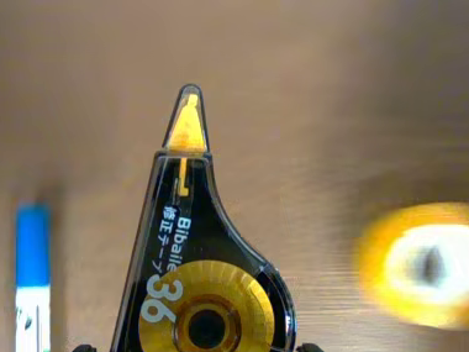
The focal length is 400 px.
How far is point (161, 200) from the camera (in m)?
0.09
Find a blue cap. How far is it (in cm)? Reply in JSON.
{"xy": [32, 230], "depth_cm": 19.8}
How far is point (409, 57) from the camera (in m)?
0.20
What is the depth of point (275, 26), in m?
0.21
